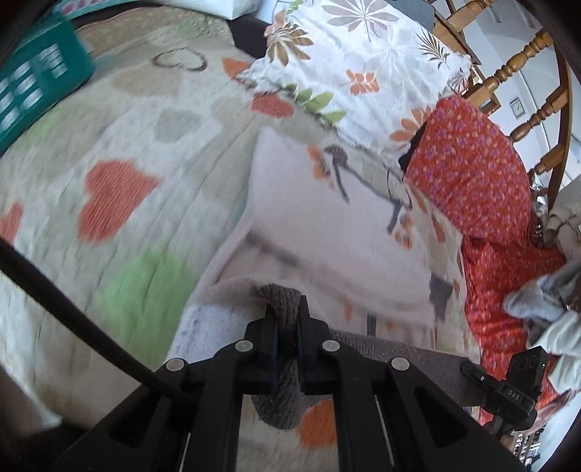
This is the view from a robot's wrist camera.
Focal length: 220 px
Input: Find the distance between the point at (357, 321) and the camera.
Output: 0.258 meters
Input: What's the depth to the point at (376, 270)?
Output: 0.312 meters
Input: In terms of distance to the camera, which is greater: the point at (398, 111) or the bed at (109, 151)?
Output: The point at (398, 111)
